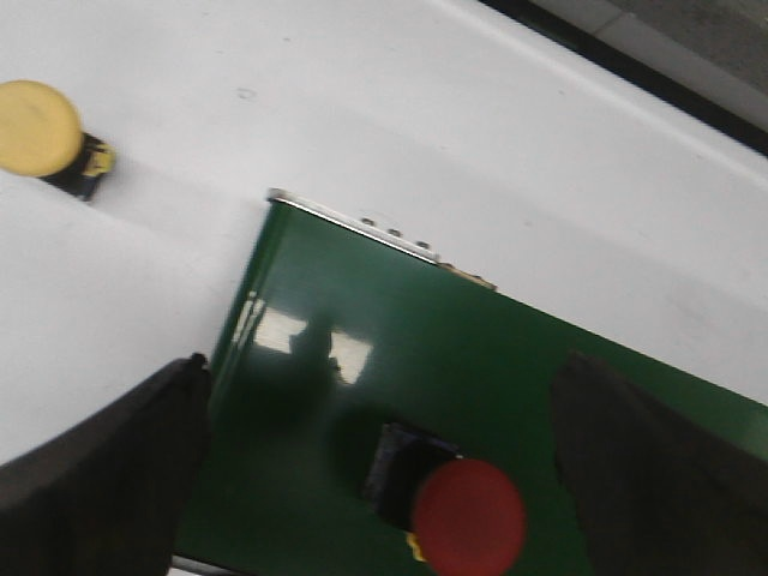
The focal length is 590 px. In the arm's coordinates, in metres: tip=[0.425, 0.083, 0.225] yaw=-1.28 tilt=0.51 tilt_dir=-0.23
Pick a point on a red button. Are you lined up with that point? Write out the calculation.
Red button: pixel (468, 510)
Spot straight below the gripper: (283, 363)
Offset right in the picture ≈ 0.038 m
Offset up in the picture ≈ -0.030 m
Picture right, in the arm's axes = (cos(yaw), sin(yaw)) = (cos(-1.28), sin(-1.28)) = (0.287, -0.958)
Picture up, in the arm's axes = (-sin(yaw), cos(yaw)) = (0.958, 0.287)
Move = offset right × picture right + offset up × picture up = 0.038 × (0.287, -0.958) + (-0.030) × (0.958, 0.287) = (-0.018, -0.045) m
Target = tip + move = (0.425, 0.083) + (-0.018, -0.045) = (0.407, 0.038) m
Distance to move = √((-0.018)² + (-0.045)²) = 0.048 m
Lined up (within 0.02 m)? 0.048 ≥ 0.02, so no
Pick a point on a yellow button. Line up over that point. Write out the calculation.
Yellow button: pixel (41, 132)
Spot straight below the gripper: (283, 363)
Offset right in the picture ≈ -0.097 m
Offset up in the picture ≈ 0.088 m
Picture right, in the arm's axes = (cos(yaw), sin(yaw)) = (cos(-1.28), sin(-1.28)) = (0.287, -0.958)
Picture up, in the arm's axes = (-sin(yaw), cos(yaw)) = (0.958, 0.287)
Move = offset right × picture right + offset up × picture up = -0.097 × (0.287, -0.958) + 0.088 × (0.958, 0.287) = (0.056, 0.118) m
Target = tip + move = (0.425, 0.083) + (0.056, 0.118) = (0.481, 0.201) m
Distance to move = √(0.056² + 0.118²) = 0.131 m
Already lined up (within 0.02 m)? 0.131 ≥ 0.02, so no
